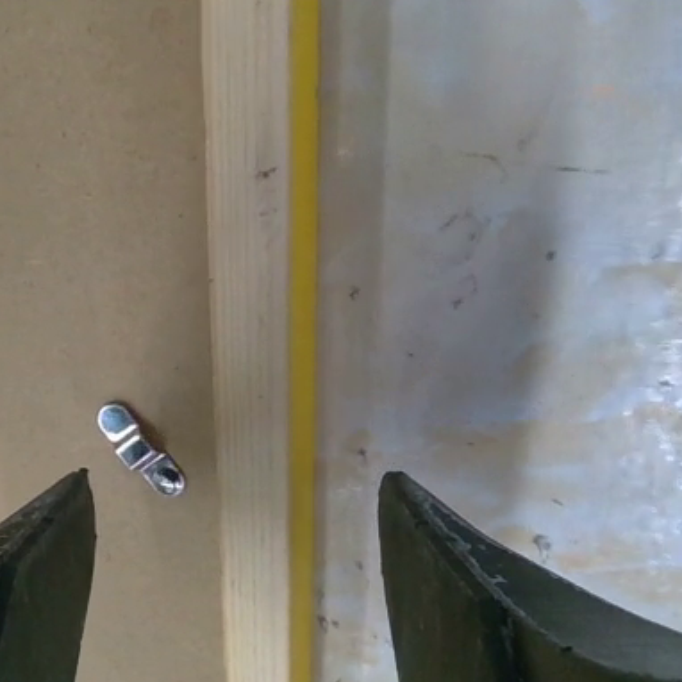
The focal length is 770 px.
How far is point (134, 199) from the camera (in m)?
0.153
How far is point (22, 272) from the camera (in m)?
0.163
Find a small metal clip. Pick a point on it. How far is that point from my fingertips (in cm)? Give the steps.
Where the fingertips would meet: pixel (237, 488), depth ≈ 14.9 cm
Small metal clip: pixel (138, 452), depth ≈ 17.0 cm
Ahead = object depth − fingertip depth = 17.0 − 14.9 = 2.1 cm
Right of the fingertips ≈ -2.2 cm
Down from the fingertips ≈ -0.5 cm
Distance = √(ahead² + right² + down²) = √(2.1² + (-2.2)² + (-0.5)²) = 3.1 cm
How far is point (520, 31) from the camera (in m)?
0.127
